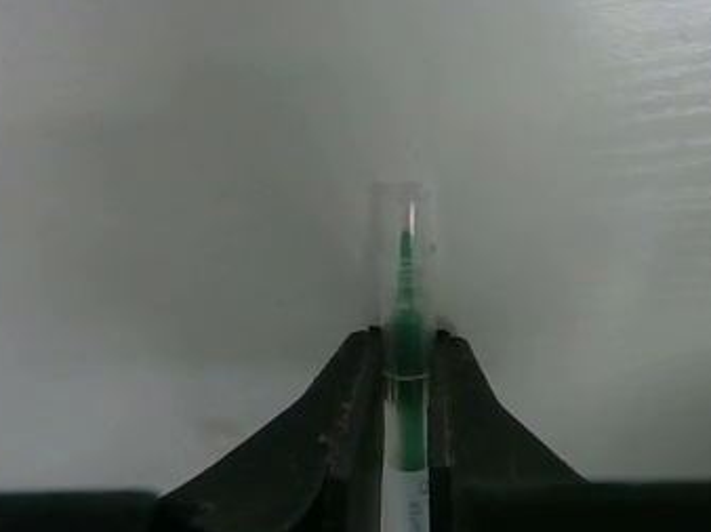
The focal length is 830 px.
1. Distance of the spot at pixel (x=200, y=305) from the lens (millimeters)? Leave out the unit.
154
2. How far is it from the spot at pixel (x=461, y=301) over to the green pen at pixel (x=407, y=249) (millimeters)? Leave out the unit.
14
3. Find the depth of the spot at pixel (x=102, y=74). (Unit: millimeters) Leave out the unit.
138
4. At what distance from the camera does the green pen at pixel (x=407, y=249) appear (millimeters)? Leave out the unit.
143
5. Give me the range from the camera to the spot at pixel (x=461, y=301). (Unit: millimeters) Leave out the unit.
145
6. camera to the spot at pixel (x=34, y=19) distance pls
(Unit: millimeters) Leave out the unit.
137
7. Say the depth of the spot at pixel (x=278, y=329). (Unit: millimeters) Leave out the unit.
153
